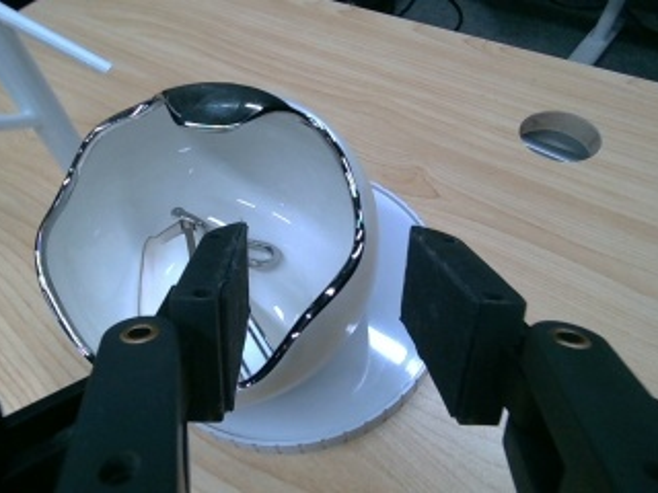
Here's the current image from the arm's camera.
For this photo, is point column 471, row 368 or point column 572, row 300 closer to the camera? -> Looks like point column 471, row 368.
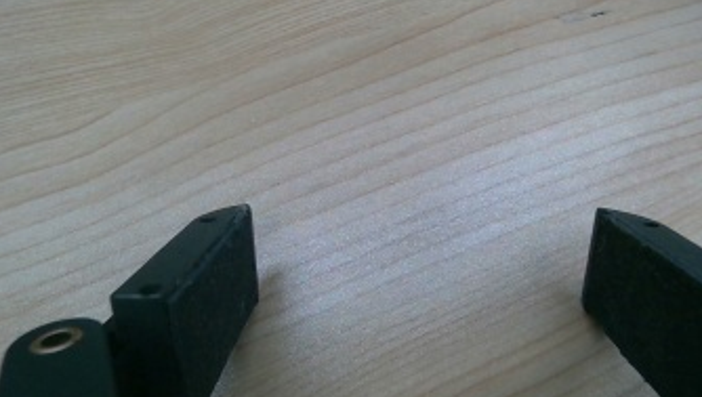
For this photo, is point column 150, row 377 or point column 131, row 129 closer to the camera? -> Looks like point column 150, row 377.
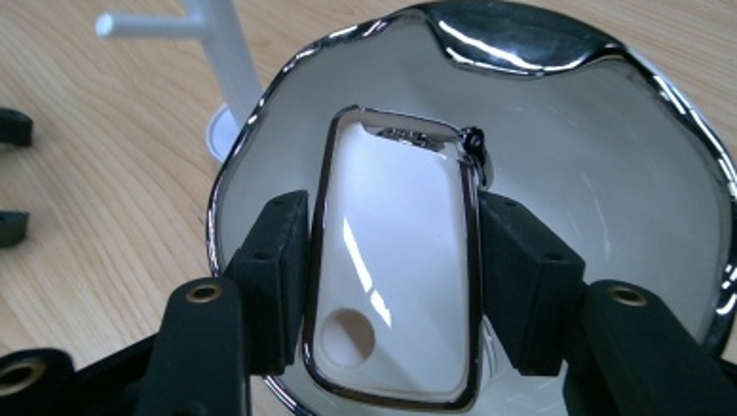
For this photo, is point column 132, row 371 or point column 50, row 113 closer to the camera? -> Looks like point column 132, row 371.
